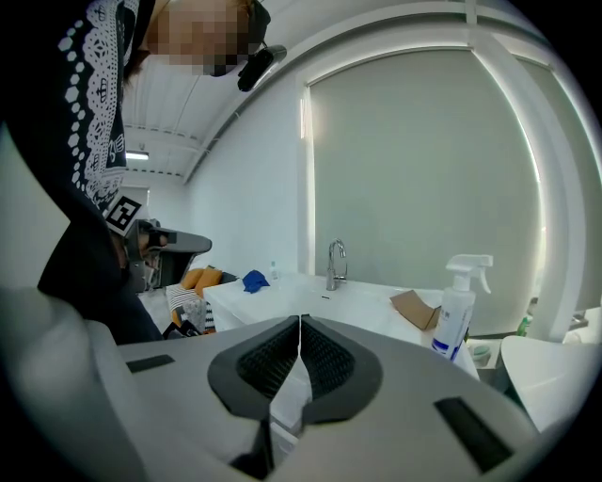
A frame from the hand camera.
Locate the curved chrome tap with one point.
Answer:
<331, 281>
